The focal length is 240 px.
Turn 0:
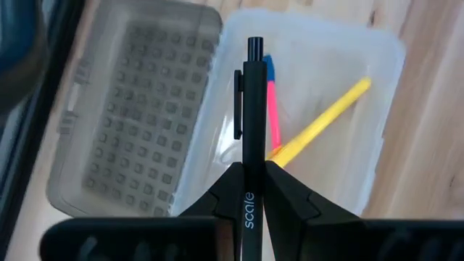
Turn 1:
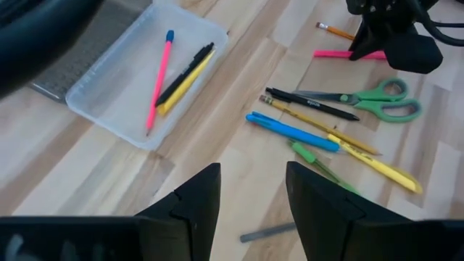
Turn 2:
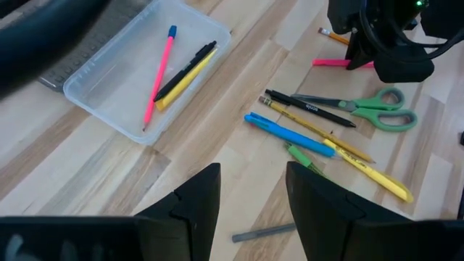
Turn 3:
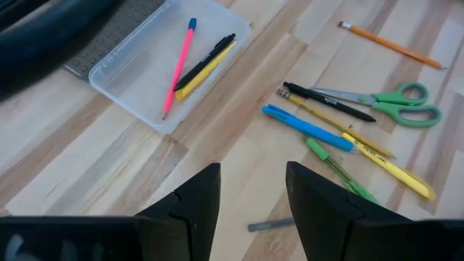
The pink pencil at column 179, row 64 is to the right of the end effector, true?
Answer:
No
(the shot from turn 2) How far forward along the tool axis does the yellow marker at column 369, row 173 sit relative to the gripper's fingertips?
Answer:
About 189 millimeters along the axis.
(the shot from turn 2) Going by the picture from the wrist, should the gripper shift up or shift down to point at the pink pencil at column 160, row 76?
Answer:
Up.
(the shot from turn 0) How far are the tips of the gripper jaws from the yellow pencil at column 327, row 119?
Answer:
Close to 107 millimeters.
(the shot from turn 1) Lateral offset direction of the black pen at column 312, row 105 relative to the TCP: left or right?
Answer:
The black pen at column 312, row 105? right.
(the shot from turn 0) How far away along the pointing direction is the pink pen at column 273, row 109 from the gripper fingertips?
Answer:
About 100 millimeters along the axis.
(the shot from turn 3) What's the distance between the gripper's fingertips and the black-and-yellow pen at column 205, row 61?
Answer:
It's 276 millimeters.
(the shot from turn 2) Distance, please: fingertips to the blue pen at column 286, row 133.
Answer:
Roughly 228 millimeters.
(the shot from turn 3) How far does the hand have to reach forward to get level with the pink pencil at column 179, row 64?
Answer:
265 millimeters or so.
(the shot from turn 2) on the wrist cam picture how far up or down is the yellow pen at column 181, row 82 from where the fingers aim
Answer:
Approximately 8 millimeters up.
